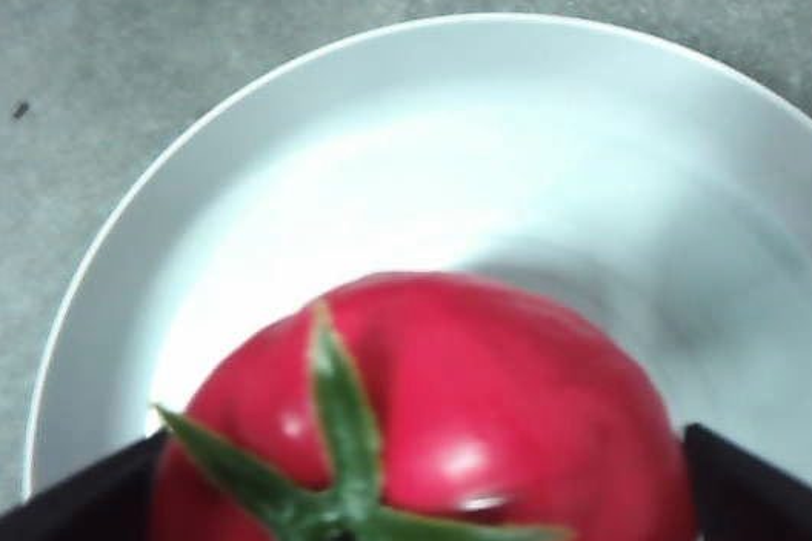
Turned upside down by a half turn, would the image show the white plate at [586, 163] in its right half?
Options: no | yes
no
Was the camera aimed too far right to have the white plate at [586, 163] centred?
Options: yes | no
no
